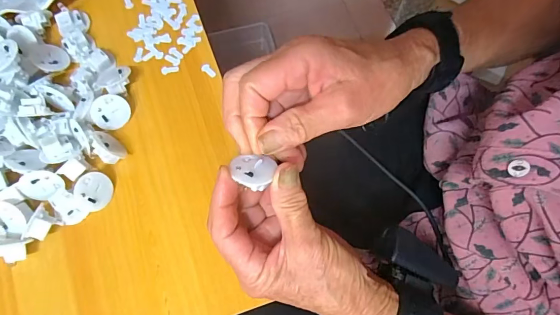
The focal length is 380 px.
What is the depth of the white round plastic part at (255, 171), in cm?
25.5
